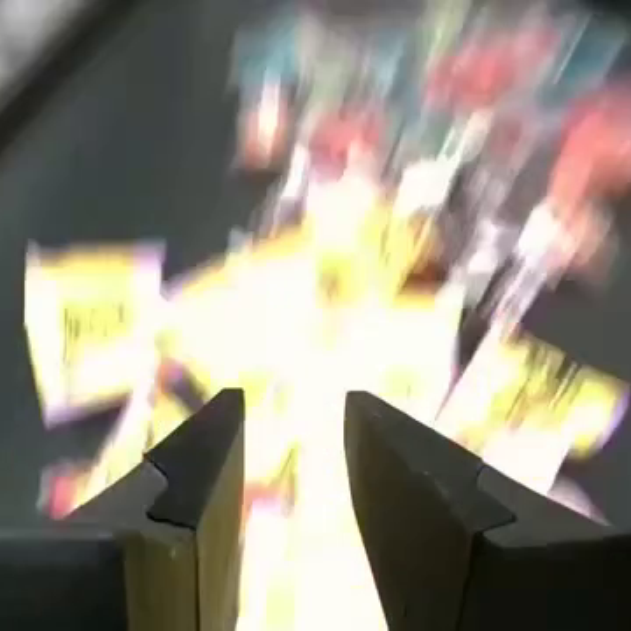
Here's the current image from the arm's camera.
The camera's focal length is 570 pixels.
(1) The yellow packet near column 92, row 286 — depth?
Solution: 29.2 centimetres
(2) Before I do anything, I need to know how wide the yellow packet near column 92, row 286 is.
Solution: 6.2 centimetres
